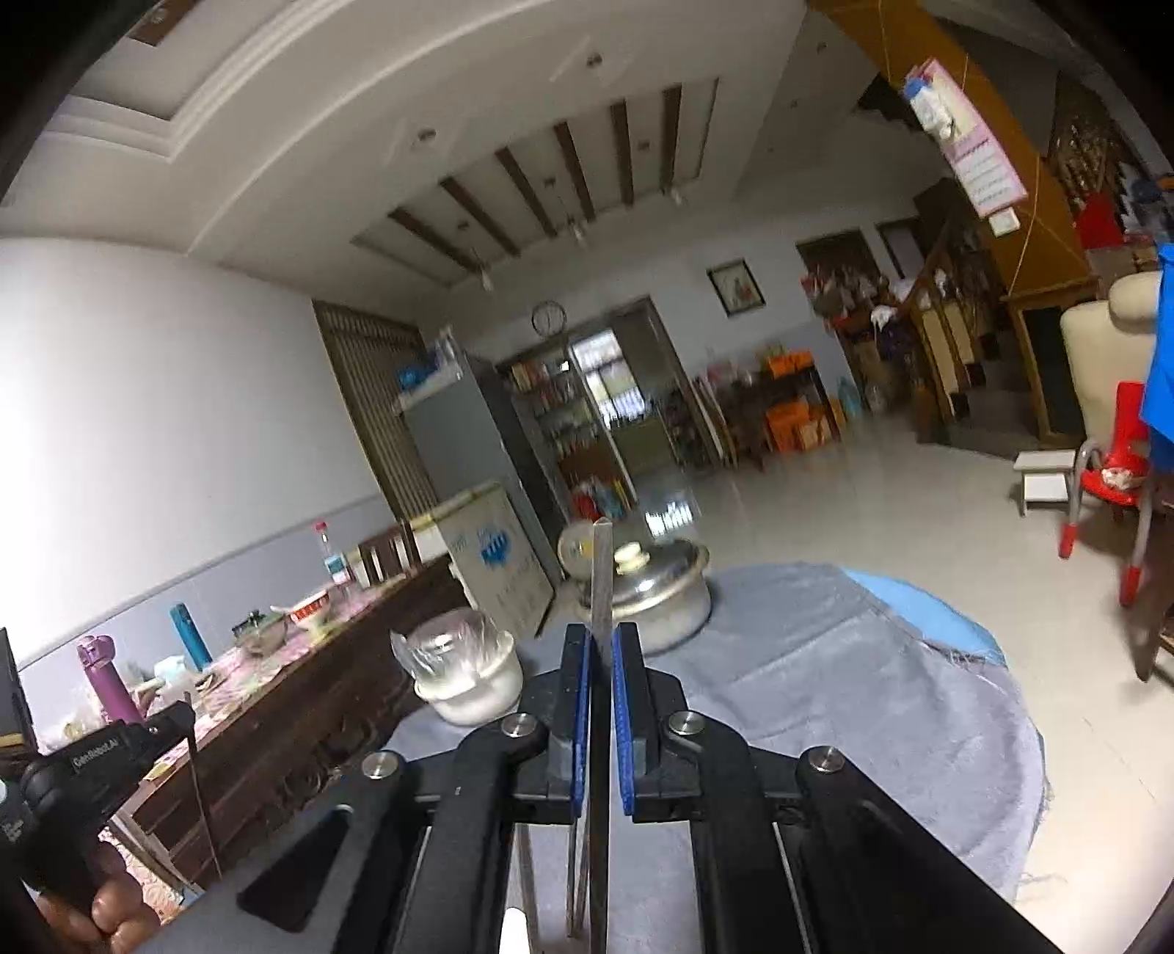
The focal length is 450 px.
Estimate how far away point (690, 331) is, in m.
4.399
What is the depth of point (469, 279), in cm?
379.5
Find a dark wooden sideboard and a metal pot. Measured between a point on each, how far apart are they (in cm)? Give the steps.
Dark wooden sideboard: pixel (336, 704), depth ≈ 61.3 cm
Metal pot: pixel (658, 588), depth ≈ 60.5 cm
Offset across the image ≈ 55.9 cm
Depth offset = 61.3 − 60.5 = 0.8 cm
Total distance = √(offset across the image² + depth offset²) = √(55.9² + 0.8²) = 55.9 cm
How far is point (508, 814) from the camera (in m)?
0.063
